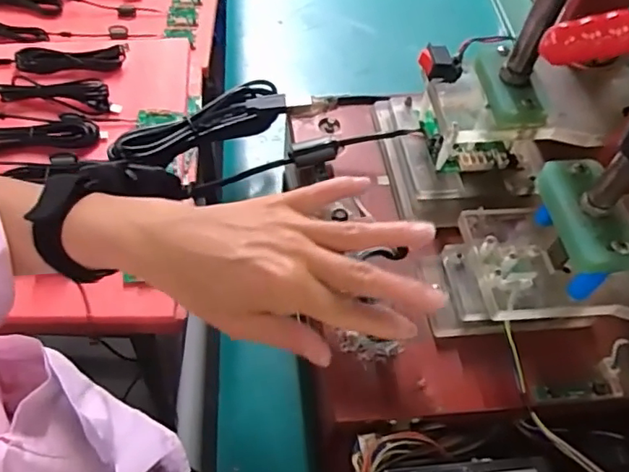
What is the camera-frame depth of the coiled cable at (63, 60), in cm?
76.5
